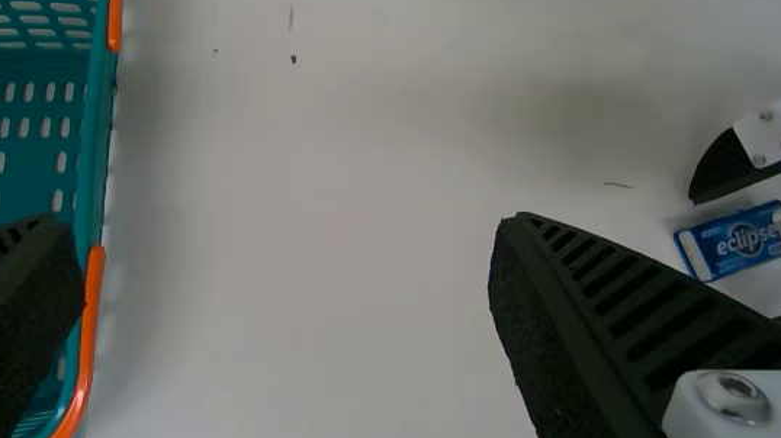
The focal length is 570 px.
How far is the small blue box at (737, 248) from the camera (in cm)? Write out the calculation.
Actual size: about 3.6 cm
Edges: (727, 216), (744, 269)
Apparent size = sqrt((744 - 727)^2 + (269 - 216)^2) = 56 px
Distance from the camera = focal length * actual size / apparent size = 570 * 3.6 / 56 = 36.6 cm
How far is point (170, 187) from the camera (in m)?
0.387
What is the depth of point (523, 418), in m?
0.363
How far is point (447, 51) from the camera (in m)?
0.434
